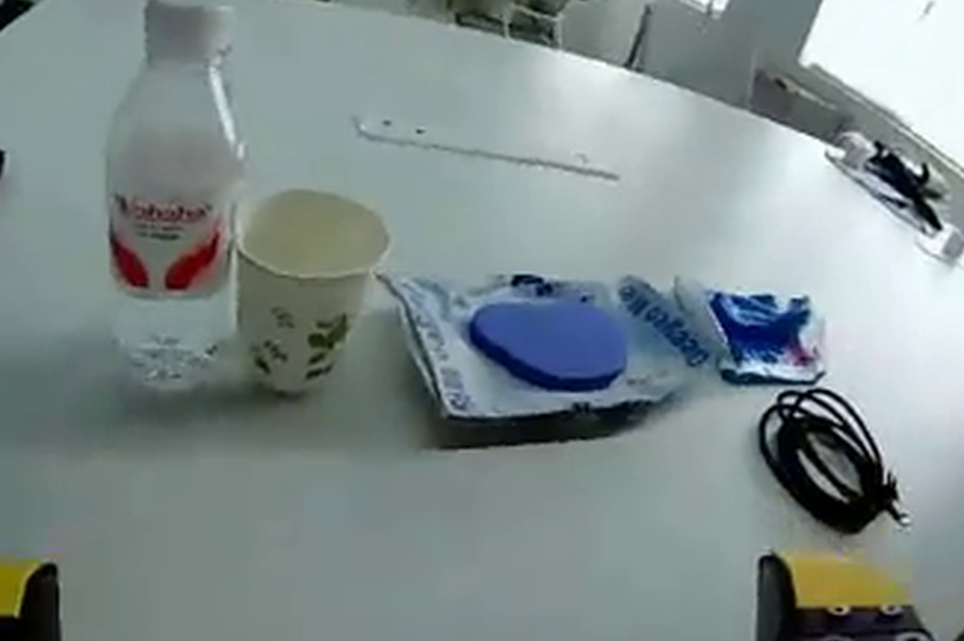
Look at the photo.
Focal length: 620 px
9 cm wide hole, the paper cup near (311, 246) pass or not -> yes
